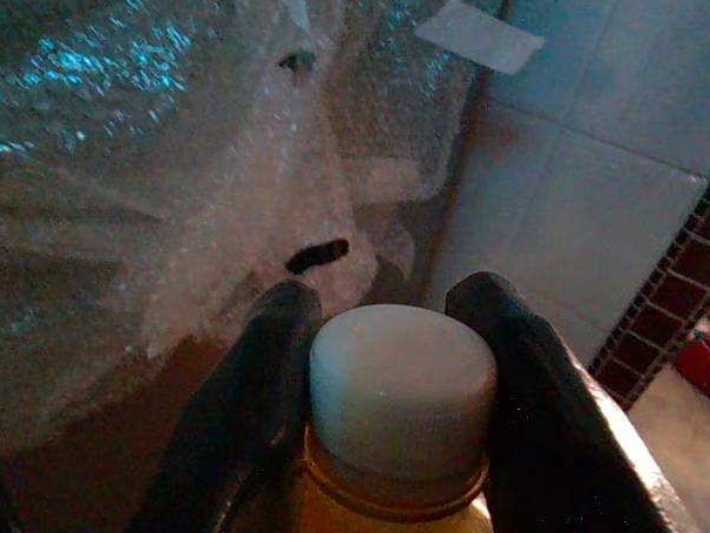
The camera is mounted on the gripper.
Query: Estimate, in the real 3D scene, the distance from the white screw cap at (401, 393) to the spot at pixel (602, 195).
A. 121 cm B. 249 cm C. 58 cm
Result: C
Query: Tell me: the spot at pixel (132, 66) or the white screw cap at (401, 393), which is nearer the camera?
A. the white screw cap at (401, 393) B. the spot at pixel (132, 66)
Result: A
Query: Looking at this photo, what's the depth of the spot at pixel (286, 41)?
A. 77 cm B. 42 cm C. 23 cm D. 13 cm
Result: C
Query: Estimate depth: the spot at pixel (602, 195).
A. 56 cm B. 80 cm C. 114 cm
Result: A
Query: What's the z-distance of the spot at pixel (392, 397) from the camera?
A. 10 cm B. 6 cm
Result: B
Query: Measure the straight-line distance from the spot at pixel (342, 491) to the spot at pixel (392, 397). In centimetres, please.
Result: 2 cm
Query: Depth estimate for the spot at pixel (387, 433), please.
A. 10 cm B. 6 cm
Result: B
